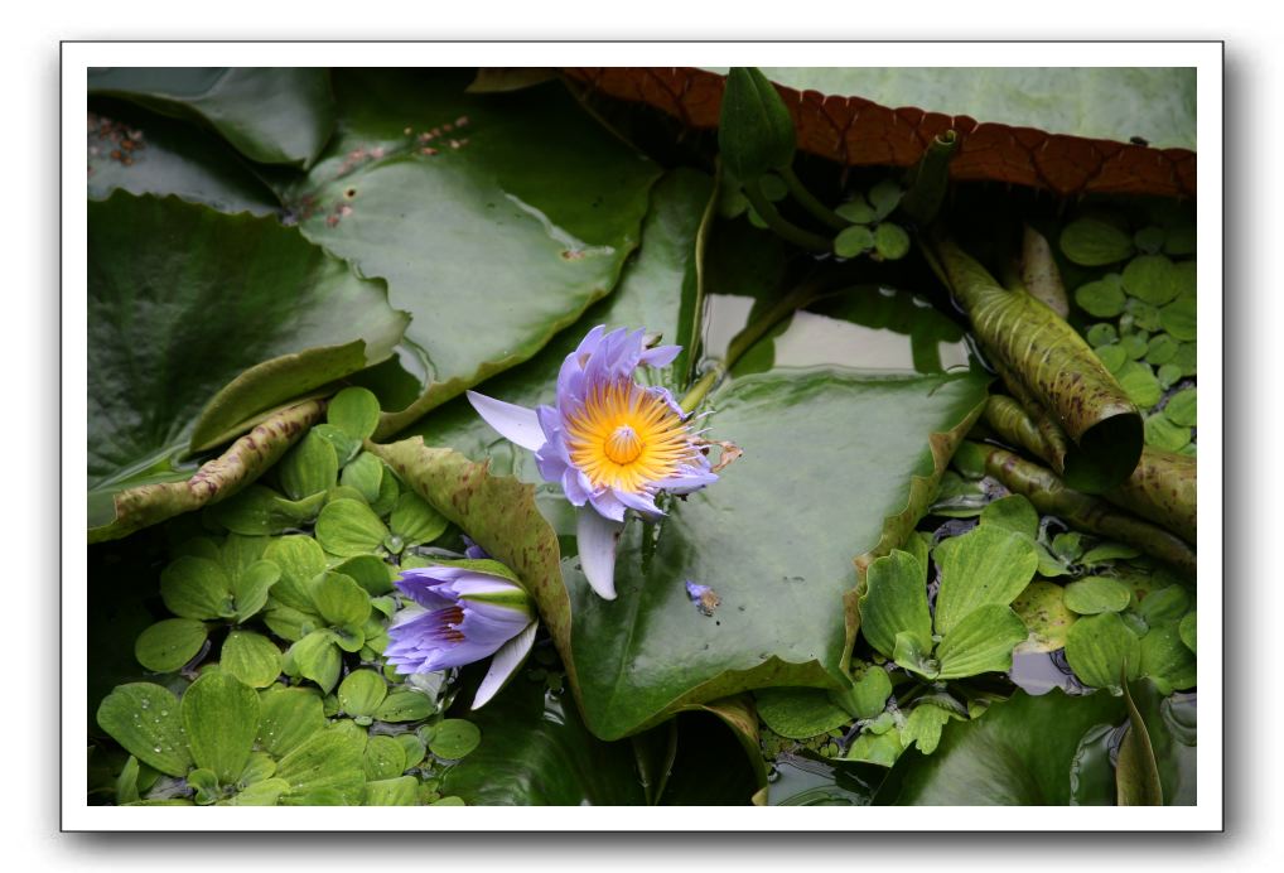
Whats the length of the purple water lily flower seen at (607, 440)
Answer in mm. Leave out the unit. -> 136
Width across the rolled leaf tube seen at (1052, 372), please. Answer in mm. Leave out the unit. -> 41
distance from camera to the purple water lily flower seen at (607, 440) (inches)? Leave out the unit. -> 33.2
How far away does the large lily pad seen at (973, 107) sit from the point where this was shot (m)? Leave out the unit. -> 0.929
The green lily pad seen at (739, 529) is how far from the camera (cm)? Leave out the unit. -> 87.1
